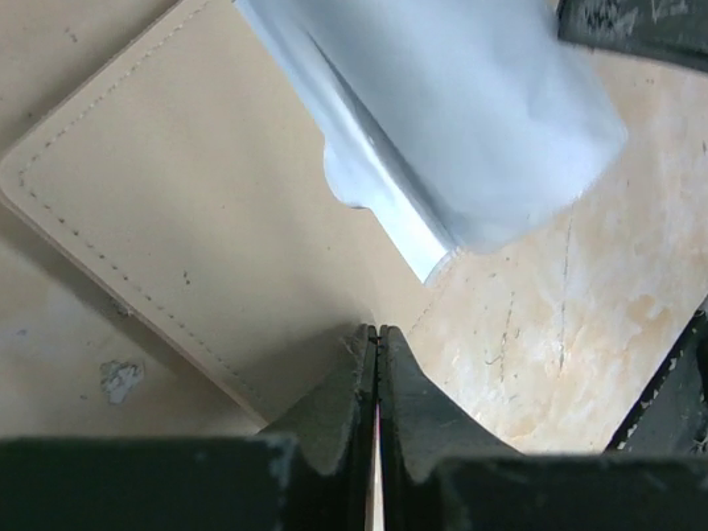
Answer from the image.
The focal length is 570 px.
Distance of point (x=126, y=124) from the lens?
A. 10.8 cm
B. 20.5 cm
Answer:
A. 10.8 cm
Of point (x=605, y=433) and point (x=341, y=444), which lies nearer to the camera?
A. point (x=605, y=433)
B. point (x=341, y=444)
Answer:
B. point (x=341, y=444)
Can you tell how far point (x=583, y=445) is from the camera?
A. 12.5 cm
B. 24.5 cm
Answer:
B. 24.5 cm
